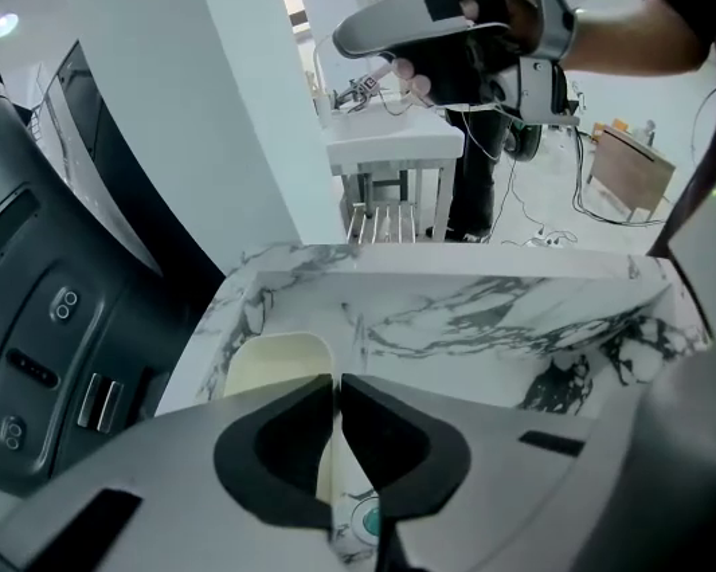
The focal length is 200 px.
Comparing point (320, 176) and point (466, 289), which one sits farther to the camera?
point (320, 176)

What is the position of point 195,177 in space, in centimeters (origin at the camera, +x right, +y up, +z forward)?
(-21.7, 14.6, 20.1)

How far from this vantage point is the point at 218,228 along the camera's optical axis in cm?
27.5

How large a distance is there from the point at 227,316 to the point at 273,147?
0.192 m

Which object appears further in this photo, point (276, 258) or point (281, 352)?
point (276, 258)

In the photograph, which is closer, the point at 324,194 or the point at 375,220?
the point at 324,194

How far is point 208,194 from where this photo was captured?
22.1cm

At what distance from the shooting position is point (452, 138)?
325 mm

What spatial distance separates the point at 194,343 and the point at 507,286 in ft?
0.724

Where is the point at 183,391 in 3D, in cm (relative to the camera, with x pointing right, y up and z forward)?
(-10.8, -7.0, 9.4)

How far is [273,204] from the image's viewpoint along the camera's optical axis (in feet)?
0.754

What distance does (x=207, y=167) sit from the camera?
0.188 m

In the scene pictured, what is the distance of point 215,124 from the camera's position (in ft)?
0.480

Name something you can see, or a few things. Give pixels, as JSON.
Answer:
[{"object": "sink", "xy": [490, 322]}, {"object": "soap dish", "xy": [269, 364]}]

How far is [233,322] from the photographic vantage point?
0.129 metres

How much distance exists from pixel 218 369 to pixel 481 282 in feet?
0.605

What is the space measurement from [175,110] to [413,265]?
302 mm

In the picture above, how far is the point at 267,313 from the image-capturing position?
168mm
